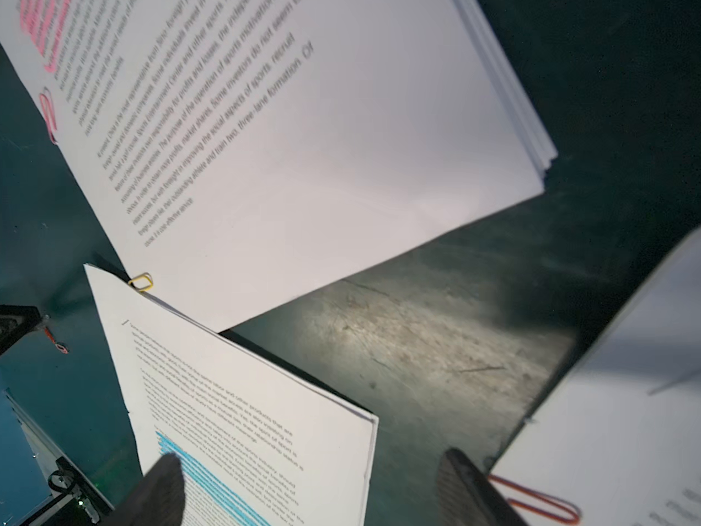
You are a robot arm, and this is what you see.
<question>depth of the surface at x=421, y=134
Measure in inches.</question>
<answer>4.1</answer>
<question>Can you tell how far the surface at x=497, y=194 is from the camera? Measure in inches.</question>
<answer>4.0</answer>
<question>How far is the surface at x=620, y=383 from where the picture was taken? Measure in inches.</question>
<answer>4.0</answer>
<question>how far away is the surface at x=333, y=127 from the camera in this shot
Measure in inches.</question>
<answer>4.5</answer>
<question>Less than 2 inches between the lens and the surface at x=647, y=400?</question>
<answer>Nope.</answer>
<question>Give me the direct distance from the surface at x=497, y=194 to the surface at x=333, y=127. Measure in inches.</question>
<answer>2.0</answer>
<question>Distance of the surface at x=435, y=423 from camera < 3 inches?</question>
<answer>Nope.</answer>
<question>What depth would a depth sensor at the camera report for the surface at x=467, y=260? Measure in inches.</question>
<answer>4.4</answer>
